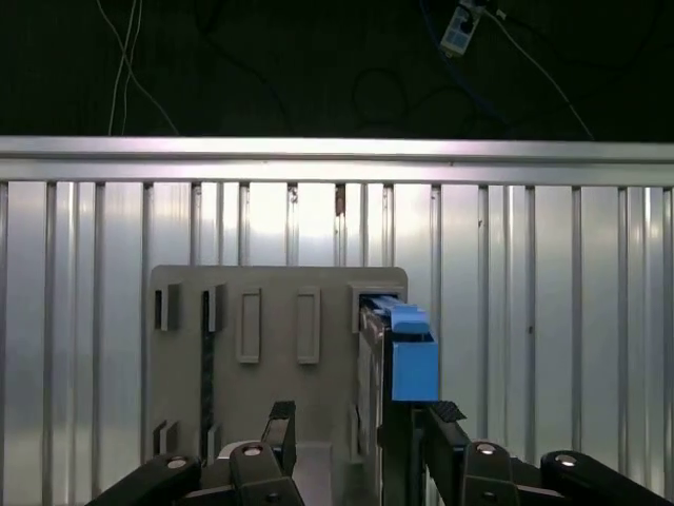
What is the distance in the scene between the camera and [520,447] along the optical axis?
1.130 feet

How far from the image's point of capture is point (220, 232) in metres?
0.35

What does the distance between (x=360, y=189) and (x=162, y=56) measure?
1.11m

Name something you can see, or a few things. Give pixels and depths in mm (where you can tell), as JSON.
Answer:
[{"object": "disk", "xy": [405, 353], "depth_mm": 186}, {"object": "holder", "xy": [264, 423]}]

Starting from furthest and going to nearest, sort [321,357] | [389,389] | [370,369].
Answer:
[321,357]
[370,369]
[389,389]

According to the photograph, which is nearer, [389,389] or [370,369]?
[389,389]

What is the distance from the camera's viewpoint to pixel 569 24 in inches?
47.19

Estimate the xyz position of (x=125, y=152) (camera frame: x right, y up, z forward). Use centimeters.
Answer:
(-17.3, 8.7, 34.5)

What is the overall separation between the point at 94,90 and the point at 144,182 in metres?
1.07

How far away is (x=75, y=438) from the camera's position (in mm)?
339

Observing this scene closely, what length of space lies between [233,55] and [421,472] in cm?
124.7

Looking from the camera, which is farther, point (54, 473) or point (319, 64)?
point (319, 64)

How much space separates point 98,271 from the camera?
1.133ft

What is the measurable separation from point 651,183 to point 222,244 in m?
0.36

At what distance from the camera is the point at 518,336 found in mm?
347

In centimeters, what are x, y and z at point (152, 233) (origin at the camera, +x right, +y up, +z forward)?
(-15.2, 2.0, 34.7)

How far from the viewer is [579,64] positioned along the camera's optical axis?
1.20m

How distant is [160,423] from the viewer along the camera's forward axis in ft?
1.08
